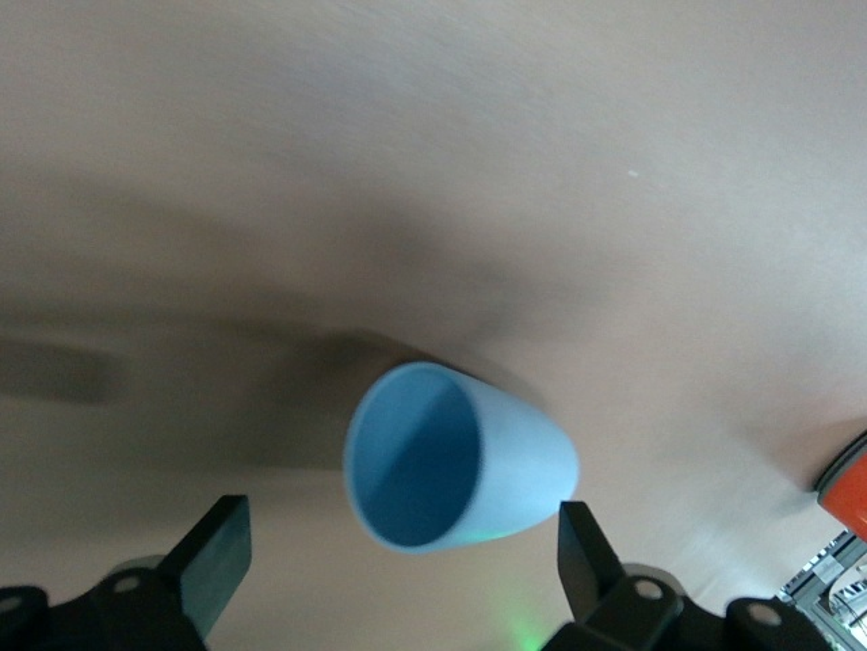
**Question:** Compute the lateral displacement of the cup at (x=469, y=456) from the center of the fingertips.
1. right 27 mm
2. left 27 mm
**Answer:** 1

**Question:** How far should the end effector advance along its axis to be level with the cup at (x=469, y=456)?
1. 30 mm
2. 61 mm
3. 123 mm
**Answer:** 3

